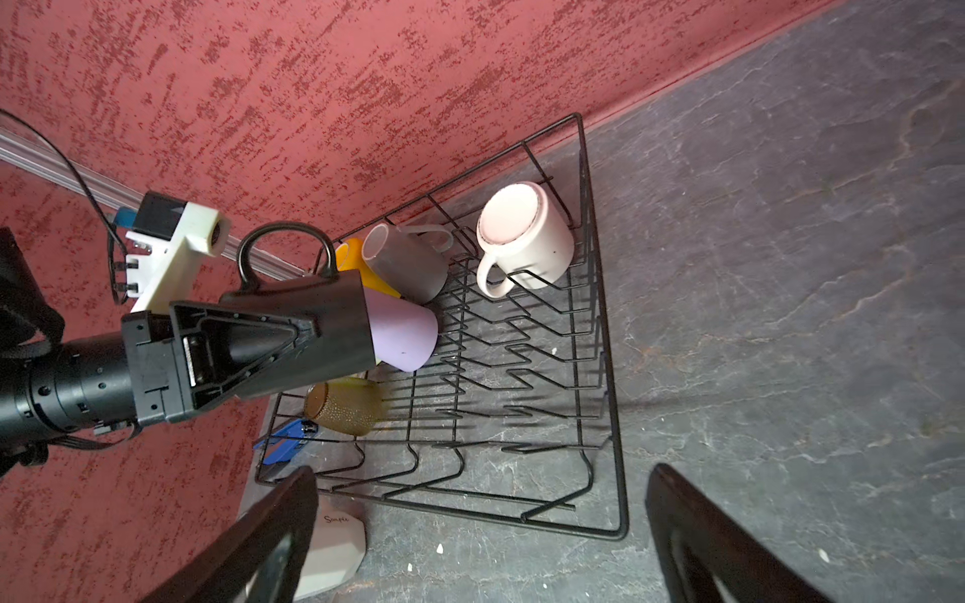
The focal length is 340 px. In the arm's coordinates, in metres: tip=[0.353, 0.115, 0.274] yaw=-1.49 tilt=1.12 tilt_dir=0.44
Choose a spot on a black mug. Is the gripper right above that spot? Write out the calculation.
Black mug: pixel (345, 320)
Going straight down, the gripper lands at: (621, 495)
Gap right in the picture ≈ -0.146 m
Gap up in the picture ≈ 0.108 m
Picture right, in the arm's axes = (cos(yaw), sin(yaw)) = (cos(-1.49), sin(-1.49)) = (0.081, -0.997)
Picture up, in the arm's axes = (-sin(yaw), cos(yaw)) = (0.997, 0.081)
Move = gap right × picture right + gap up × picture up = -0.146 × (0.081, -0.997) + 0.108 × (0.997, 0.081) = (0.096, 0.154) m
Goal = tip + move = (0.353, 0.115) + (0.096, 0.154) = (0.449, 0.269) m
Distance to move = √(0.096² + 0.154²) = 0.181 m
Lined up (within 0.02 m)? 0.181 ≥ 0.02, so no
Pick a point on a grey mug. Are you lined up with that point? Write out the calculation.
Grey mug: pixel (407, 262)
Going straight down, the gripper lands at: (621, 495)
Gap right in the picture ≈ -0.219 m
Gap up in the picture ≈ 0.255 m
Picture right, in the arm's axes = (cos(yaw), sin(yaw)) = (cos(-1.49), sin(-1.49)) = (0.081, -0.997)
Picture up, in the arm's axes = (-sin(yaw), cos(yaw)) = (0.997, 0.081)
Move = gap right × picture right + gap up × picture up = -0.219 × (0.081, -0.997) + 0.255 × (0.997, 0.081) = (0.236, 0.239) m
Goal = tip + move = (0.353, 0.115) + (0.236, 0.239) = (0.589, 0.354) m
Distance to move = √(0.236² + 0.239²) = 0.336 m
Lined up (within 0.02 m)? 0.336 ≥ 0.02, so no
